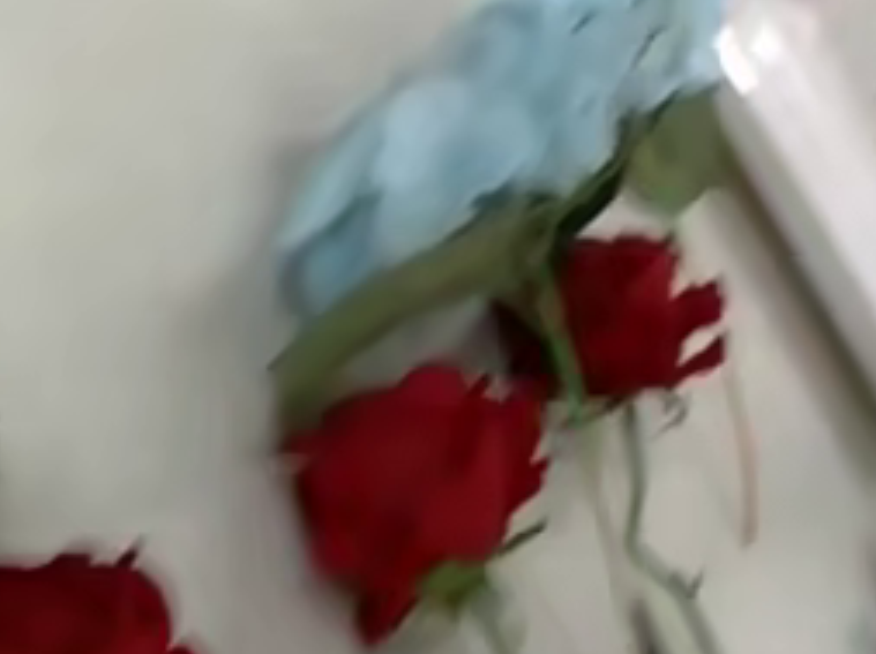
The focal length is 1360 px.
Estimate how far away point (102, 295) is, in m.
0.425
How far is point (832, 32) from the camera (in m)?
0.917
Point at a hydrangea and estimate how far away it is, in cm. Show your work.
Location: (590, 29)
Opposite edges: (447, 42), (559, 192)
Size in pixels = sqrt((559 - 447)**2 + (192 - 42)**2) = 187 px
Actual size ~ 6.4 cm
Depth = focal length * actual size / size in pixels = 1360 * 6.4 / 187 = 46.5 cm
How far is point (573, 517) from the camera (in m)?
0.536
